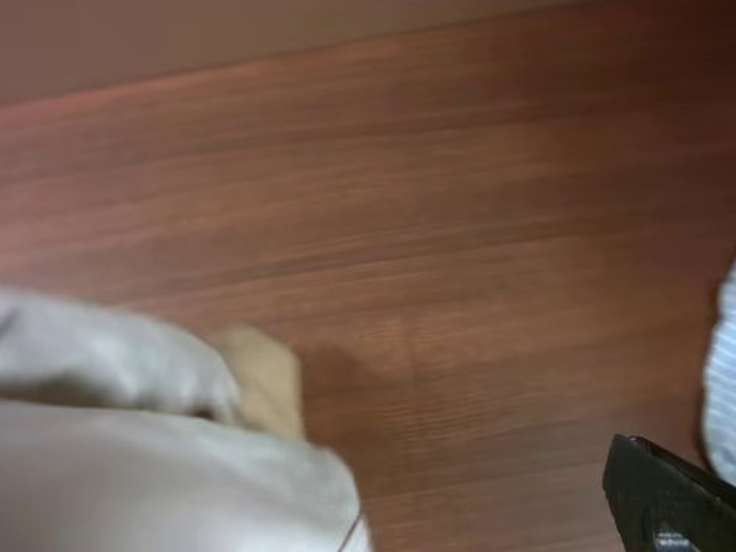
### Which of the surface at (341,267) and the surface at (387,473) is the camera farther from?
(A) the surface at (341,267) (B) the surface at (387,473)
(A) the surface at (341,267)

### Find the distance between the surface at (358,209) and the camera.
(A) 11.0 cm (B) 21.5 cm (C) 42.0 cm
(C) 42.0 cm

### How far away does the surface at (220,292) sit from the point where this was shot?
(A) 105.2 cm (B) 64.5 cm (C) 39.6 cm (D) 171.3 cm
(C) 39.6 cm

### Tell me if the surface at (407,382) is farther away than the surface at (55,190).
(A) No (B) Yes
(A) No

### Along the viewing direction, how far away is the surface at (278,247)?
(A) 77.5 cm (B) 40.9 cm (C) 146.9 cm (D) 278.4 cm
(B) 40.9 cm

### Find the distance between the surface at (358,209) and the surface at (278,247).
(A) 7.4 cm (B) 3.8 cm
(A) 7.4 cm

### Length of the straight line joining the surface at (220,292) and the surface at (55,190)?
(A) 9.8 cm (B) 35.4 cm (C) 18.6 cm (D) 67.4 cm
(C) 18.6 cm

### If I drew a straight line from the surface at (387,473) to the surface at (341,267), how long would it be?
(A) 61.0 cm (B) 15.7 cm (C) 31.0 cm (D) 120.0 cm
(B) 15.7 cm

